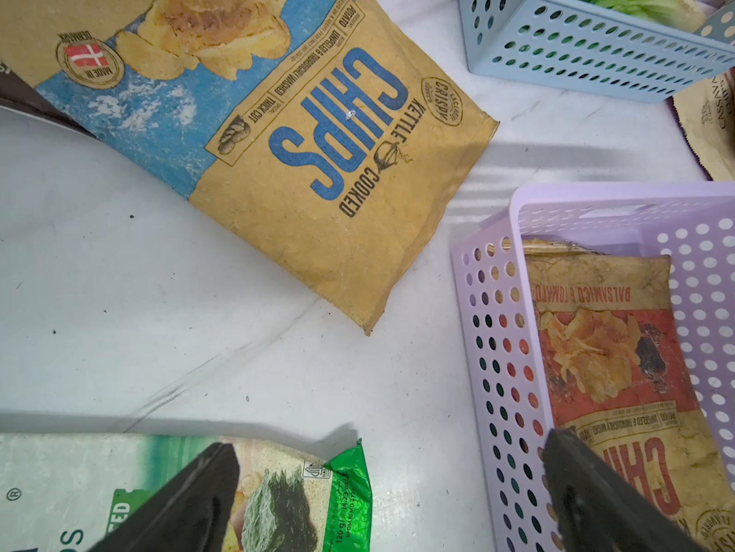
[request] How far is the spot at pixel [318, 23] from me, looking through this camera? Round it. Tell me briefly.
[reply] About 0.22 metres from the camera.
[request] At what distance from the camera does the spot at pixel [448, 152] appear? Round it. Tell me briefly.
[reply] It's about 0.24 metres away.
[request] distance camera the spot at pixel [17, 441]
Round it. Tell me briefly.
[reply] It's 0.16 metres away.
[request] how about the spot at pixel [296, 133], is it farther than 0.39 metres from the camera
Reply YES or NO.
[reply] NO
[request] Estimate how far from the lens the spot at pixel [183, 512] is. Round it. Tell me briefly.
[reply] It's about 0.07 metres away.
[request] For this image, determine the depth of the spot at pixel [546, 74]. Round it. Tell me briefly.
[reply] Roughly 0.29 metres from the viewpoint.
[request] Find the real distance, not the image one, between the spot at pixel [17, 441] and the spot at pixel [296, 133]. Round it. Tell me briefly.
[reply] Around 0.21 metres, point to point.
